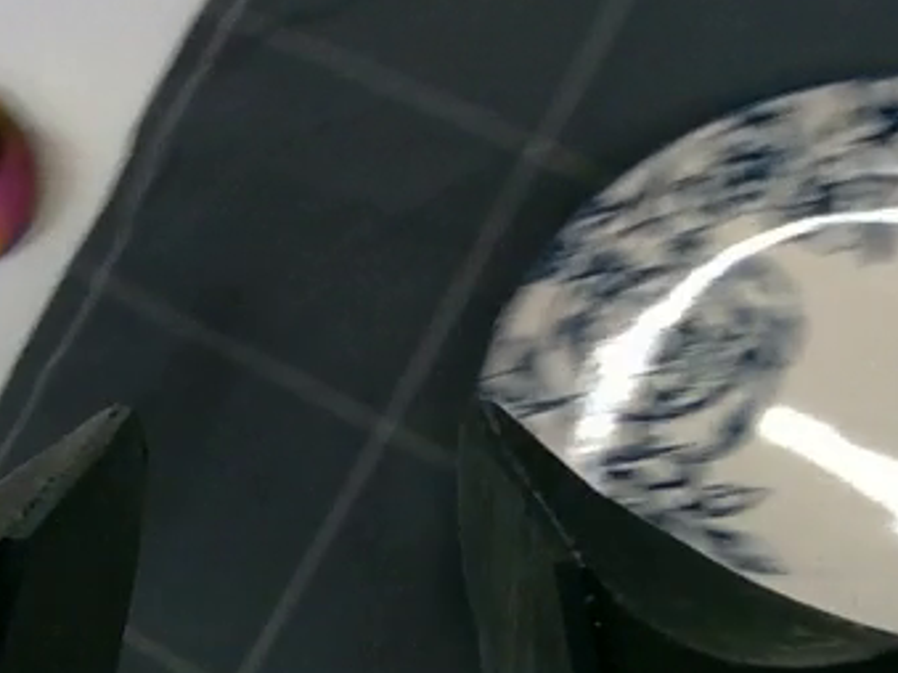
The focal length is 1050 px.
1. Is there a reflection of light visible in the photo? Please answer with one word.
Yes
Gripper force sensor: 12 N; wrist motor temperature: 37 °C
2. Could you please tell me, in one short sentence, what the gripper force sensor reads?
The gripper force sensor reads 12 N.
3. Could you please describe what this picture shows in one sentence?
A close view past two dark gripper fingers shows a shiny white plate with a dark blue pattern on a dark cloth with lighter crossing lines, with part of a pinkish-red object on a pale surface at the left edge.
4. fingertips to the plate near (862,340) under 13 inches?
yes
